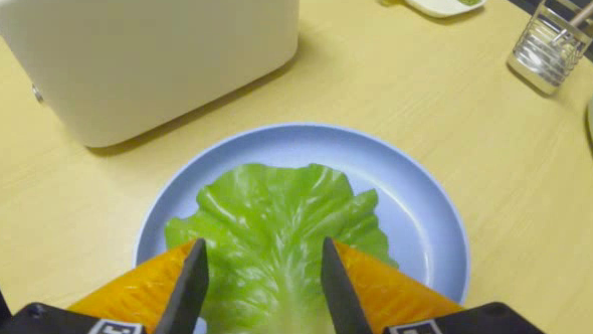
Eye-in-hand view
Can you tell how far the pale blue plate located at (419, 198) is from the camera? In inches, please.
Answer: 8.5
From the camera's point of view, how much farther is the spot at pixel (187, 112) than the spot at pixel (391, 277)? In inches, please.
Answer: 5.5
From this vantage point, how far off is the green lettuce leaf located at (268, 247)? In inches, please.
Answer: 6.2
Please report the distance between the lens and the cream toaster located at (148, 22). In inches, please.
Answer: 6.4
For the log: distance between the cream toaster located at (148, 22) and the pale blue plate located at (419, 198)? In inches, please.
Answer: 8.5
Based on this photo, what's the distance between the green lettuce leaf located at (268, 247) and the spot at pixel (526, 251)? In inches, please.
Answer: 8.6
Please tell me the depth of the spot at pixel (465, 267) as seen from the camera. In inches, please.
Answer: 7.1
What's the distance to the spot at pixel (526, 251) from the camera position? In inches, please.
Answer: 8.7
